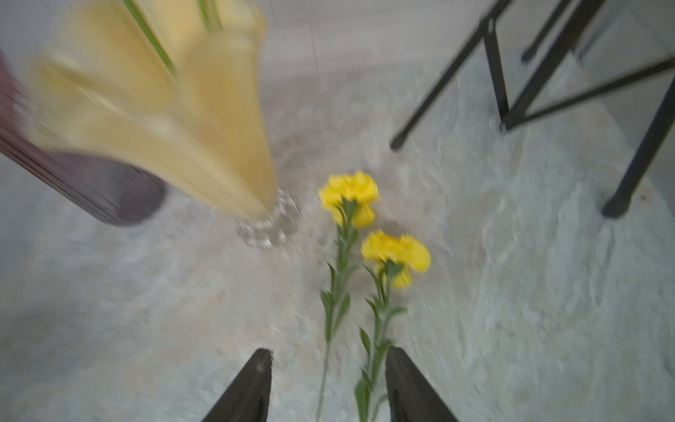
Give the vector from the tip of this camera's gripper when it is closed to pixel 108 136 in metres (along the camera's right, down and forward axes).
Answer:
(-0.123, -0.093, 0.036)

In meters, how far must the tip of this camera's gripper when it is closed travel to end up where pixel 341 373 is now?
0.20

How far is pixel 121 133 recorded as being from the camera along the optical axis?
0.432 feet

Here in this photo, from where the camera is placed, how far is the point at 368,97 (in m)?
0.43

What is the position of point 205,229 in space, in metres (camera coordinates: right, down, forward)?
(-0.189, 0.016, 0.362)

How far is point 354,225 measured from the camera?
0.31 m

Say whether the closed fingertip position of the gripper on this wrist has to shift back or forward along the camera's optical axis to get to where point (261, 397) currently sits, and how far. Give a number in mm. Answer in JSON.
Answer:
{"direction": "back", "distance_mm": 18}

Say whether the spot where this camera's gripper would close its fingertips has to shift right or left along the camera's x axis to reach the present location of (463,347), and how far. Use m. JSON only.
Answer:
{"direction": "right", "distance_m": 0.145}

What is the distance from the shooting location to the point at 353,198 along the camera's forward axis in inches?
11.56

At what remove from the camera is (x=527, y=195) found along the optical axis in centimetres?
31.6

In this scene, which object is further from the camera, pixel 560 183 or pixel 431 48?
pixel 431 48

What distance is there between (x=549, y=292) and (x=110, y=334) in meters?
0.55

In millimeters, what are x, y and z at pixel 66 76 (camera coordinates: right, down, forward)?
(-170, -86, 153)

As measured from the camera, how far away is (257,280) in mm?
317

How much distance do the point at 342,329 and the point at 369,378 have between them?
0.05 meters

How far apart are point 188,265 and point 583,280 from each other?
495 mm

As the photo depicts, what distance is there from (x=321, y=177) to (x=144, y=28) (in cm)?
24.3

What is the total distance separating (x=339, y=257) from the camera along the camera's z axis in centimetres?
30.2

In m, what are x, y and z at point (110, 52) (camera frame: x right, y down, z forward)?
(-0.159, -0.112, 0.172)

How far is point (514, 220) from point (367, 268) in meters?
0.20

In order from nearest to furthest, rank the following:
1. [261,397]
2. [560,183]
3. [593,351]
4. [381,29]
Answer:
[261,397], [593,351], [560,183], [381,29]

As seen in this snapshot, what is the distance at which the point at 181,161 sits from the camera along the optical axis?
16.2cm

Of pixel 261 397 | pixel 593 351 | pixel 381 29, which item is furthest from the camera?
pixel 381 29

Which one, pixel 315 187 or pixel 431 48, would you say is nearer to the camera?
pixel 315 187

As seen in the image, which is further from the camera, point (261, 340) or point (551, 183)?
point (551, 183)

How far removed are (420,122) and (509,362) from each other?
0.33 meters

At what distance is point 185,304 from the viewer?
0.32 m
